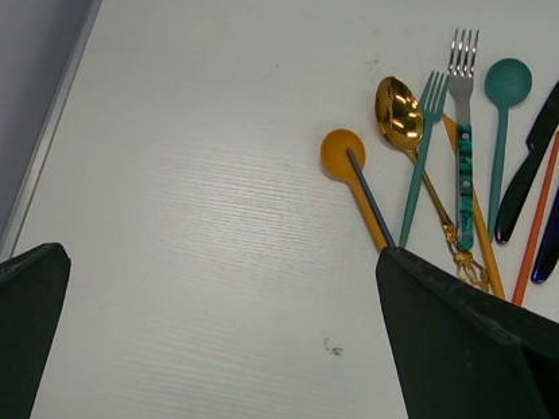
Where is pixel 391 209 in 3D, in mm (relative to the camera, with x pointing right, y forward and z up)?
(96, 465, 0)

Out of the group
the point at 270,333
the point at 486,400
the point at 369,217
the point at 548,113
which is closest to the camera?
the point at 486,400

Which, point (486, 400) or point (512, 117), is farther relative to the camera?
point (512, 117)

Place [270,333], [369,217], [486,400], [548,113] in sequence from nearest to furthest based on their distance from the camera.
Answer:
[486,400] < [270,333] < [369,217] < [548,113]

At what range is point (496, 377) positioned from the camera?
84 mm

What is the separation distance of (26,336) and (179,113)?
0.393m

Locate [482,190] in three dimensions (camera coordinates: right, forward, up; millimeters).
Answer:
(177, 472, 17)

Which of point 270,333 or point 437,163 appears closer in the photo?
point 270,333

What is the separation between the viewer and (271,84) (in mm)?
502

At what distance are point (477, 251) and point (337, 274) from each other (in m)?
0.120

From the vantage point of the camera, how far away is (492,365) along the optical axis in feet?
0.279

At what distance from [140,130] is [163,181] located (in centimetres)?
5.7

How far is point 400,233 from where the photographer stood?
0.456 metres

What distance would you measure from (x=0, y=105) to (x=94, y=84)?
3.60 inches

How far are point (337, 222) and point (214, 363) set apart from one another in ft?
0.510

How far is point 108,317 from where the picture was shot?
430mm

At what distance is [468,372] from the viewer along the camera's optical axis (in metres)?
0.094

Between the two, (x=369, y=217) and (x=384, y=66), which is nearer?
(x=369, y=217)

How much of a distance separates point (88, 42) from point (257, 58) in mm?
174

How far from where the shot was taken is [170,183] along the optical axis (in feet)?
1.537

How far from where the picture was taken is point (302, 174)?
474 mm

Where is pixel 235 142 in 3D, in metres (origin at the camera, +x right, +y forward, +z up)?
(-0.041, 0.482, 0.062)

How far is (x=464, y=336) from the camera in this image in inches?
3.76
